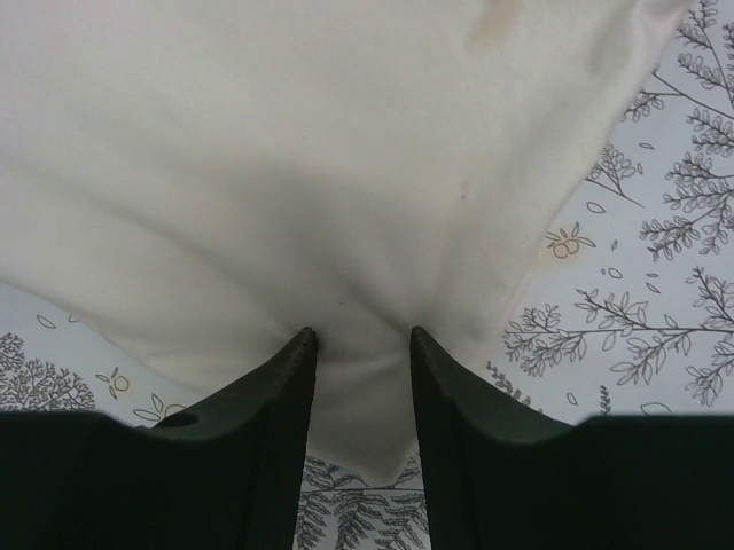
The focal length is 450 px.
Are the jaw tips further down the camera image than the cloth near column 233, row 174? yes
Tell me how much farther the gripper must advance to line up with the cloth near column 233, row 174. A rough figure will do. 4 centimeters
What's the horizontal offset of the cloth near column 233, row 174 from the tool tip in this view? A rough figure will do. left 4 centimeters
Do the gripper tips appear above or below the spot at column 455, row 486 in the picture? above
